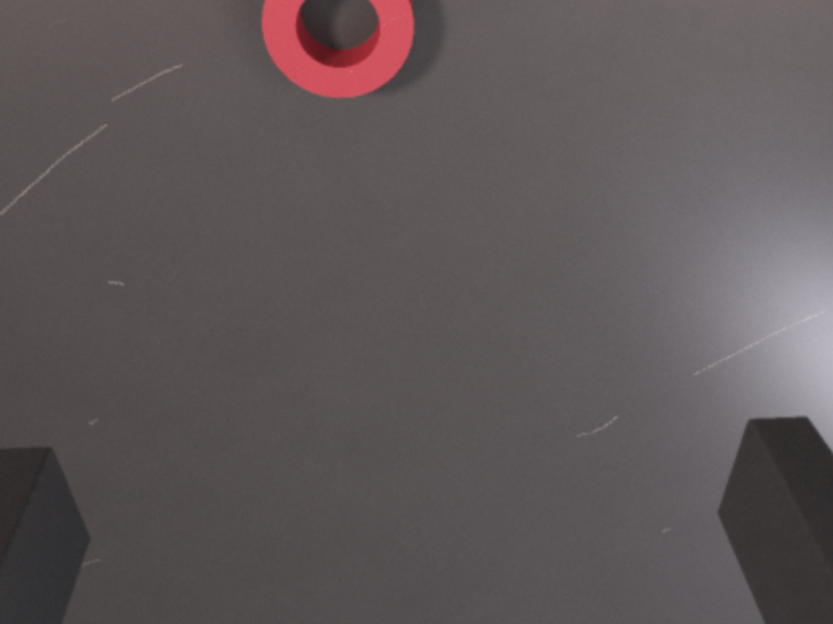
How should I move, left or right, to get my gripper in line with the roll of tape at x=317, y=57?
Left.
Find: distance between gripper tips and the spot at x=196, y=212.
28.5 cm.
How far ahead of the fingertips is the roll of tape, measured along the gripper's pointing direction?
22.8 cm.
